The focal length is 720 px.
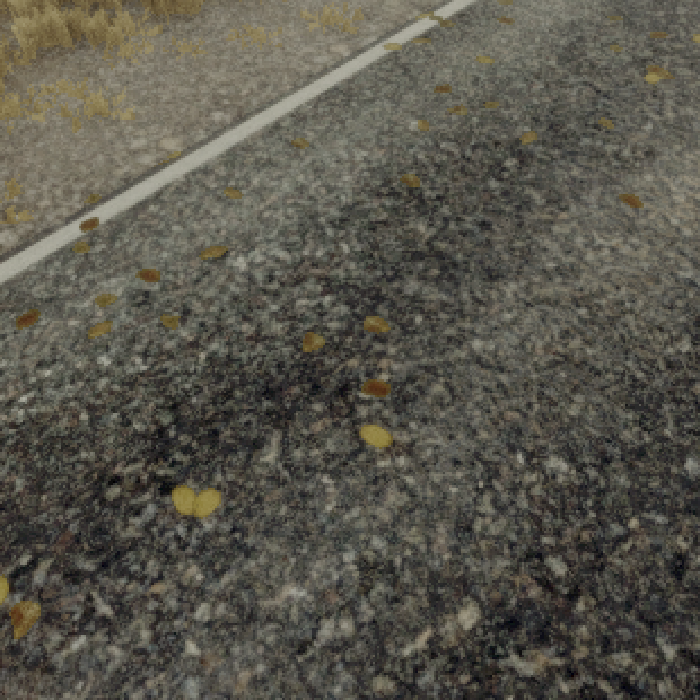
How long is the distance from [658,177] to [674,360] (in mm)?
1579

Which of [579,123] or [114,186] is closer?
[114,186]

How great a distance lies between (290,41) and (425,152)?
2162mm

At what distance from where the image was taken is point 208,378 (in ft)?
12.7

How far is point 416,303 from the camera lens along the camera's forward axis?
14.1ft

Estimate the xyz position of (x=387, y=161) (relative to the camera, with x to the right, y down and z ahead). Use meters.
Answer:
(0.24, -1.36, 5.11)

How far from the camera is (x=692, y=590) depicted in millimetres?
3468

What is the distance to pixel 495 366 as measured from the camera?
407 cm

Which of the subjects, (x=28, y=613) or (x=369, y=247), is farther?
(x=369, y=247)

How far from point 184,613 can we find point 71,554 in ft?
1.91

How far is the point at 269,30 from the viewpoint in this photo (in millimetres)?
6494

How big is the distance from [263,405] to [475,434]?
1063 millimetres

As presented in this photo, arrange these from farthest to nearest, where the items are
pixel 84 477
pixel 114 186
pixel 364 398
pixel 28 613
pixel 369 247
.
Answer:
pixel 114 186 → pixel 369 247 → pixel 364 398 → pixel 84 477 → pixel 28 613

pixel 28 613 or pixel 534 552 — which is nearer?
pixel 28 613

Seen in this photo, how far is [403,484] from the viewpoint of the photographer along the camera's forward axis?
3.60 metres

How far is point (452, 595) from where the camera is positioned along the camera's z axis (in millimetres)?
3328

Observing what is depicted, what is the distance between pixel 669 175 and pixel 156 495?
3979 millimetres

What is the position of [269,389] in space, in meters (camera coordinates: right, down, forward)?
(-0.45, 0.19, 3.85)

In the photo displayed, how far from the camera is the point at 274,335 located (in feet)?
13.4

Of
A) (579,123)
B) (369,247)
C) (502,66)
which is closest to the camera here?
(369,247)

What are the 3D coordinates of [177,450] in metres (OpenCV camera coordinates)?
(-0.88, 0.48, 3.59)

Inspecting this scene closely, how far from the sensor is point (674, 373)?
415 cm

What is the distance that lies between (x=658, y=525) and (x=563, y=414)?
2.03ft
